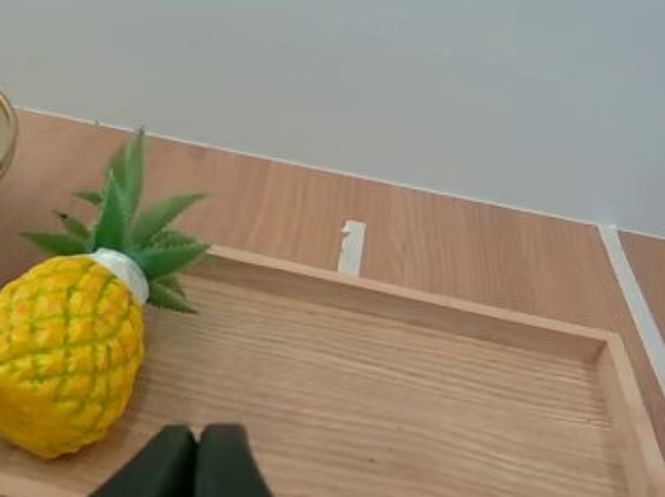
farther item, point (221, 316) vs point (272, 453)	Point (221, 316)
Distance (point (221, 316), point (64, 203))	0.139 m
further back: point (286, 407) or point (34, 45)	Point (34, 45)
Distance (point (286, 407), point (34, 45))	0.316 m
